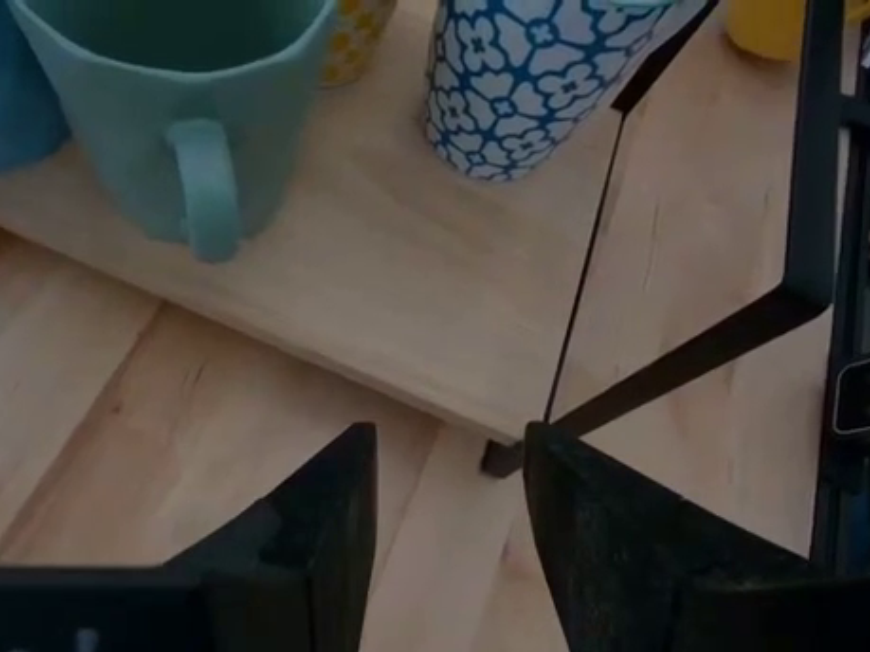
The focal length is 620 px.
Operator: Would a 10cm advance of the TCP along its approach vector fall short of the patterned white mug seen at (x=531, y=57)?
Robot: Yes.
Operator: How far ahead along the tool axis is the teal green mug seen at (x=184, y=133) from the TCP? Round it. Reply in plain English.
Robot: Moving straight along its axis, the tool tip reaches the level of the teal green mug seen at (x=184, y=133) after 8cm.
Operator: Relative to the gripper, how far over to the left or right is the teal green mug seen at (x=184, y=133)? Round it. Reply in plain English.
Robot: The sideways correction needed to align the end effector with the teal green mug seen at (x=184, y=133) is 7cm to the left.
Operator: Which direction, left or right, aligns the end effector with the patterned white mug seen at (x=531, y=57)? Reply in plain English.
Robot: To line up with the patterned white mug seen at (x=531, y=57), the gripper must shift right.
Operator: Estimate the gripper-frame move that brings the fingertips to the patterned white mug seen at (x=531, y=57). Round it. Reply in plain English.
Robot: The TCP reaches the patterned white mug seen at (x=531, y=57) after a tool-frame translation of 3cm to the right, 8cm up and 14cm forward.
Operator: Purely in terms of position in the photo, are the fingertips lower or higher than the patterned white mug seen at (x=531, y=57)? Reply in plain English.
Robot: In the photo, the fingertips appear lower than the patterned white mug seen at (x=531, y=57).
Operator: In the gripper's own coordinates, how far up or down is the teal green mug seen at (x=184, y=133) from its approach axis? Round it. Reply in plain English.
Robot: For the arm to point straight at the teal green mug seen at (x=184, y=133), its up/down shift in the gripper's frame is 5cm up.
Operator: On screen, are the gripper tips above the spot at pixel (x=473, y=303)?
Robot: No.
